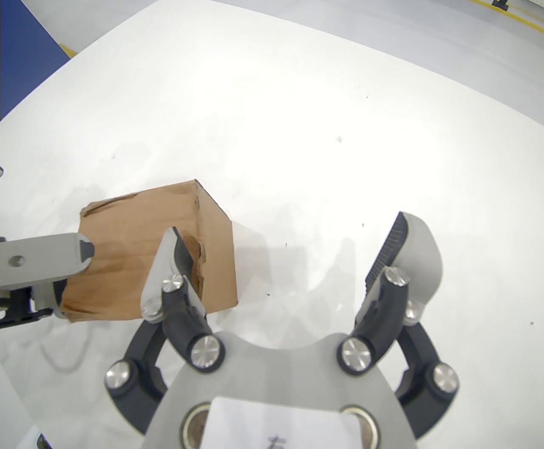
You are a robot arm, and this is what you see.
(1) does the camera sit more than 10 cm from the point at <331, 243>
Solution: yes
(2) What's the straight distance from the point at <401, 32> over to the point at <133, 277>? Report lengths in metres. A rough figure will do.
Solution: 2.18 m
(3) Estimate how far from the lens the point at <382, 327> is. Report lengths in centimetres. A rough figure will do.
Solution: 6 cm
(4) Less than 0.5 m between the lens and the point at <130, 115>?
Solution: yes
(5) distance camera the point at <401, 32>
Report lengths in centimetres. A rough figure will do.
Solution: 145 cm
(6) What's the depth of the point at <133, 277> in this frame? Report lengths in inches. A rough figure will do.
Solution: 5 in
